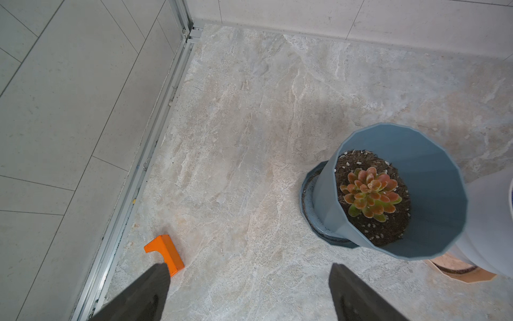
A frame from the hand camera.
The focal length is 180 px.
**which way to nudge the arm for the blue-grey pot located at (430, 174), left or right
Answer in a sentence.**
That's right.

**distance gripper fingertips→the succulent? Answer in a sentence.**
The succulent is 193 mm away.

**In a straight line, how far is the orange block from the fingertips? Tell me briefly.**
Something like 229 mm.

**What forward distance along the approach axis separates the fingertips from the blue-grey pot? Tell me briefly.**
128 mm.

